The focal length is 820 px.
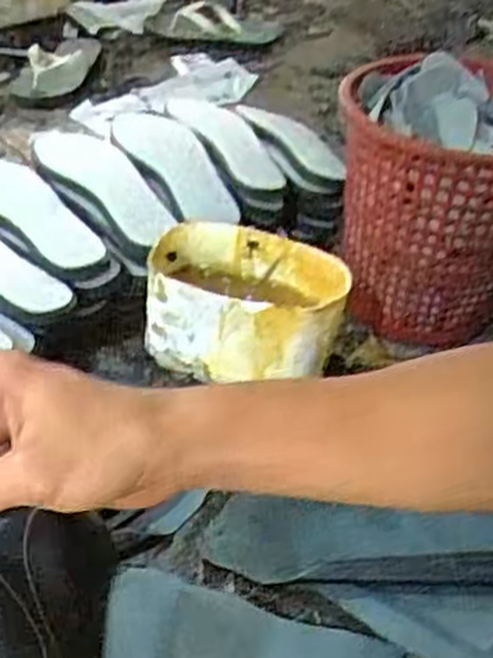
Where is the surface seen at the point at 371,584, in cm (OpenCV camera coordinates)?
(10.1, 20.7, 64.4)

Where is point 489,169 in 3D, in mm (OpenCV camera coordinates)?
(222, -140, 831)

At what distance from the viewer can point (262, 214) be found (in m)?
1.025

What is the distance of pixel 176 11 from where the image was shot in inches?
68.74

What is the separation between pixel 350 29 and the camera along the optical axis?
1.861 m

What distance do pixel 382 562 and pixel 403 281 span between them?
36.6 cm

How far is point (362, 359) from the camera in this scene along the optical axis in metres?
0.952

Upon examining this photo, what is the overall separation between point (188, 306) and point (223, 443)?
1.565ft

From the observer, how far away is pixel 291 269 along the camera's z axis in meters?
0.887

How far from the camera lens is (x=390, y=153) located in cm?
86.1

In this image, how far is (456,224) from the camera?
2.863 feet

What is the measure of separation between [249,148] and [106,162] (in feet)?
0.587

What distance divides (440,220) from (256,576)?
416mm

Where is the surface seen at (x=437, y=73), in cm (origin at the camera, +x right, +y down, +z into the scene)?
(18.3, -24.1, 89.0)

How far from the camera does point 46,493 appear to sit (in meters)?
0.323

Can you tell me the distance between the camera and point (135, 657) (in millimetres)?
594
